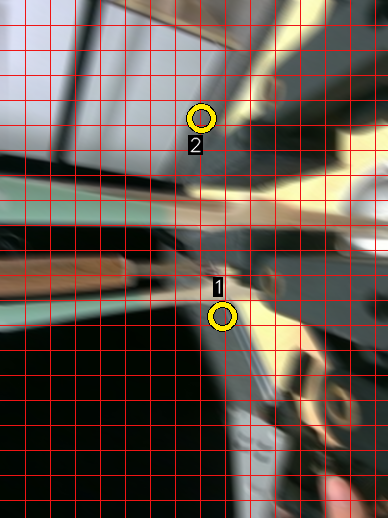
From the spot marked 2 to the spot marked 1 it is 0.9 metres.
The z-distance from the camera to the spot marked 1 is 1.6 metres.
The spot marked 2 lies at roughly 1.6 metres from the camera.
